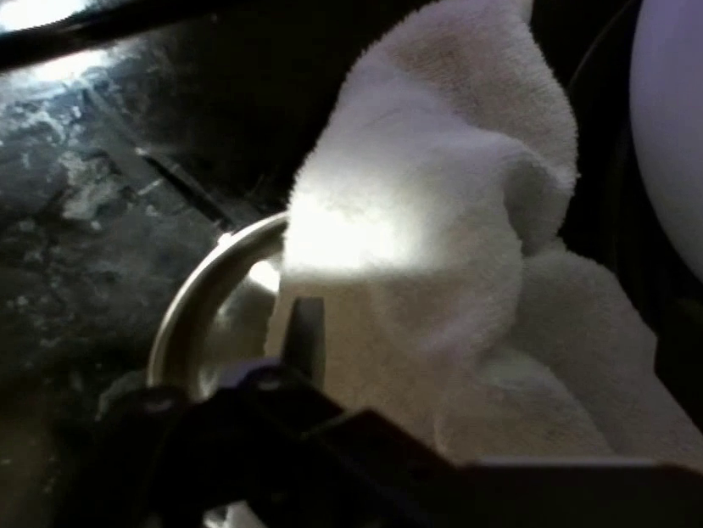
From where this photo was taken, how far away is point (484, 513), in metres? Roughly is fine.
0.08 m
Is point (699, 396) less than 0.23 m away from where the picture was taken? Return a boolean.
true
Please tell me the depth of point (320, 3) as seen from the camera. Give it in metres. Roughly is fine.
0.21 m
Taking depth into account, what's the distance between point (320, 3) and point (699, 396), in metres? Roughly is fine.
0.16 m
